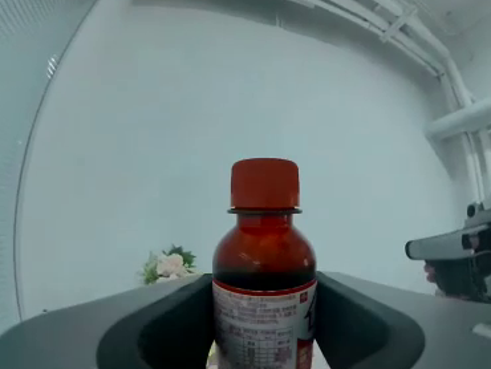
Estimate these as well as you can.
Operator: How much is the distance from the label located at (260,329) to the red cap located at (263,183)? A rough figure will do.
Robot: 7 centimeters
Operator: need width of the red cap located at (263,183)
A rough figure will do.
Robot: 3 centimeters
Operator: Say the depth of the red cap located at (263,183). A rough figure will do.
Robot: 10 centimeters
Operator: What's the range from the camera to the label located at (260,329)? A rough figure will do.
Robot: 8 centimeters
